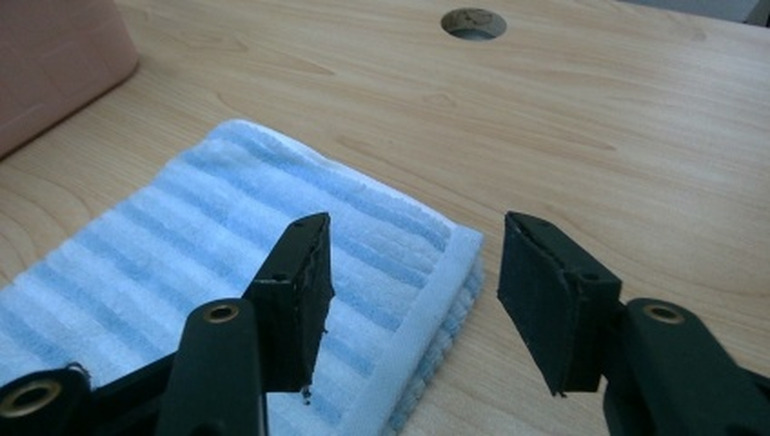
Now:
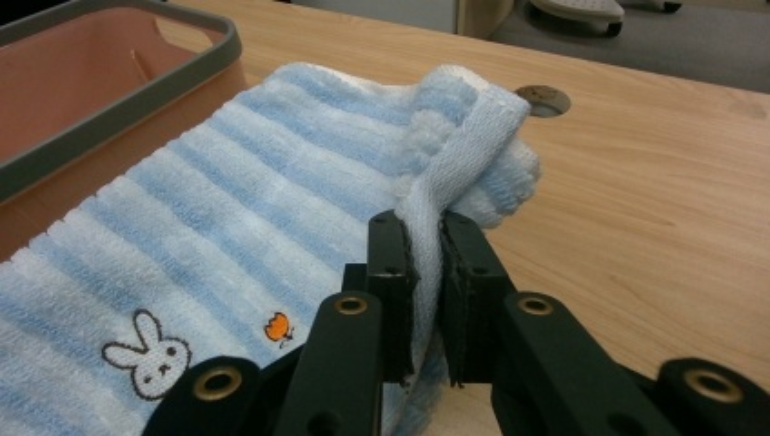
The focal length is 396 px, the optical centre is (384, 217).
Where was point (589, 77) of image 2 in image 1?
[526, 0]
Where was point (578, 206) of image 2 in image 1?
[512, 132]
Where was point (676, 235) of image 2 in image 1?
[617, 159]
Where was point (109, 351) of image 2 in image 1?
out of view
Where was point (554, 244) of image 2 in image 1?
[485, 174]
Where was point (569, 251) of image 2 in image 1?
[501, 181]
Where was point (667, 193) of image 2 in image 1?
[608, 116]
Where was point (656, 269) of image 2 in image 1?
[596, 196]
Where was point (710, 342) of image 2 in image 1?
[653, 271]
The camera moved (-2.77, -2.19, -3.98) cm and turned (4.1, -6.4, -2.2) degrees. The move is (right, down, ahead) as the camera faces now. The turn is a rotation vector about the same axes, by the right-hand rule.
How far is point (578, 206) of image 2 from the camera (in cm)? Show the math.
In image 1: (512, 132)
Lens distortion: small
Without the rotation = (512, 132) rotated by (-4.1, 6.4, 2.2) degrees = (564, 164)
Parallax in y = 164 - 206 = -42 px
Pixels from centre = 164 - 217 = -53 px
Depth = (focal length * move down - pixels from centre * move ahead) / parallax = (396 * (-2.19) - (-53) * (-3.98)) / (-42) = (-867.24 - 210.94) / (-42) = -1078.18 / (-42) = 25.7 cm
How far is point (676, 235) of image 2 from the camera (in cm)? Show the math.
In image 1: (617, 159)
Lens distortion: small
Without the rotation = (617, 159) rotated by (-4.1, 6.4, 2.2) degrees = (681, 195)
Parallax in y = 195 - 235 = -40 px
Pixels from centre = 195 - 217 = -22 px
Depth = (focal length * move down - pixels from centre * move ahead) / parallax = (396 * (-2.19) - (-22) * (-3.98)) / (-40) = (-867.24 - 87.56) / (-40) = -954.8 / (-40) = 23.9 cm
